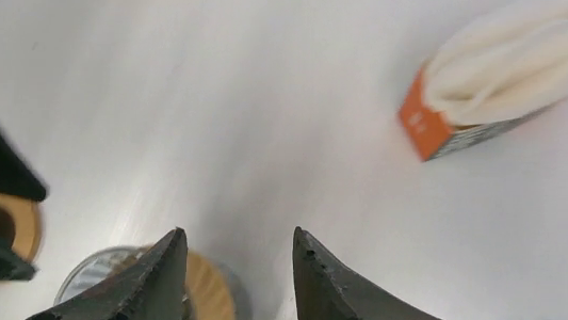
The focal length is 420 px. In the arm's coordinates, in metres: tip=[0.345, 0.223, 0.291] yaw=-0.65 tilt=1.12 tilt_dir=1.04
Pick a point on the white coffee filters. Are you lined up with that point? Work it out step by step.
White coffee filters: at (512, 54)
Where the gripper would land if lowered straight down: (310, 265)
Gap right in the picture ≈ 0.148 m
Gap up in the picture ≈ 0.129 m
Picture right, in the arm's axes = (cos(yaw), sin(yaw)) = (cos(-0.65), sin(-0.65)) = (0.796, -0.605)
Picture up, in the arm's axes = (-sin(yaw), cos(yaw)) = (0.605, 0.796)
Move = gap right × picture right + gap up × picture up = 0.148 × (0.796, -0.605) + 0.129 × (0.605, 0.796) = (0.196, 0.013) m
Target = tip + move = (0.345, 0.223) + (0.196, 0.013) = (0.541, 0.236) m
Distance to move = √(0.196² + 0.013²) = 0.196 m
Lined up (within 0.02 m)? 0.196 ≥ 0.02, so no
